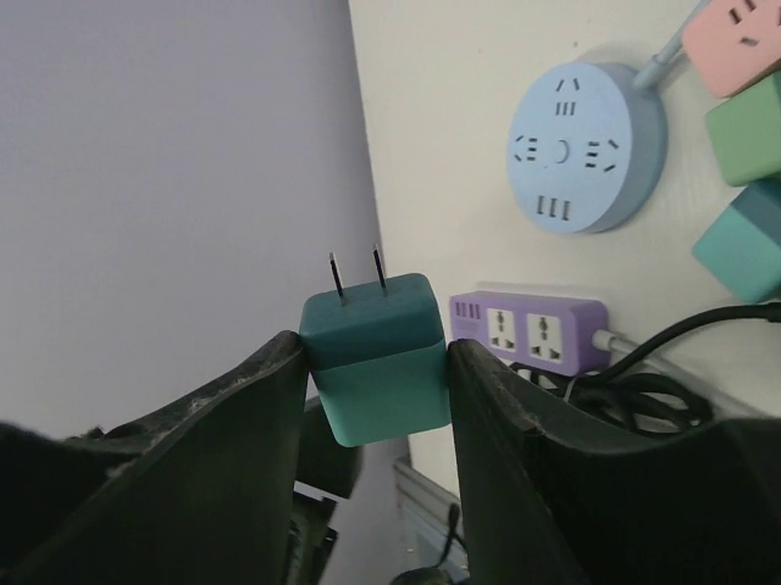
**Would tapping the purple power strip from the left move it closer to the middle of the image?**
no

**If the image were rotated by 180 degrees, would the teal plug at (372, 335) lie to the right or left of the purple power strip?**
right

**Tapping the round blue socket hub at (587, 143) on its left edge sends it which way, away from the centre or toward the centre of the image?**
away from the centre

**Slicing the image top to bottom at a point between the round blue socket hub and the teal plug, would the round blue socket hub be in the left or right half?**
right

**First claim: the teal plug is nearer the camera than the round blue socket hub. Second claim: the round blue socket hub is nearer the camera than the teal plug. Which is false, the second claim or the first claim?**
the second claim

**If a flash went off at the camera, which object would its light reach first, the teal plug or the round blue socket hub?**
the teal plug

